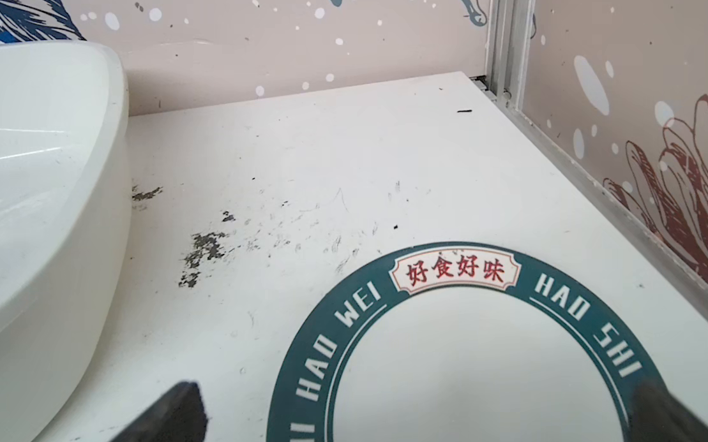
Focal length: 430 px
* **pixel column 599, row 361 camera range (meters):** 0.21
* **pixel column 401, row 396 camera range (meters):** 0.23
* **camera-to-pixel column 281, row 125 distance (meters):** 0.43
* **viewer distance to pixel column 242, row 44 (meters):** 0.46
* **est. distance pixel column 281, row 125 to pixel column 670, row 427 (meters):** 0.40
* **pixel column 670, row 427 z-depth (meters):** 0.08
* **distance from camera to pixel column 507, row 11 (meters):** 0.45
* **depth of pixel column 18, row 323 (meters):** 0.18
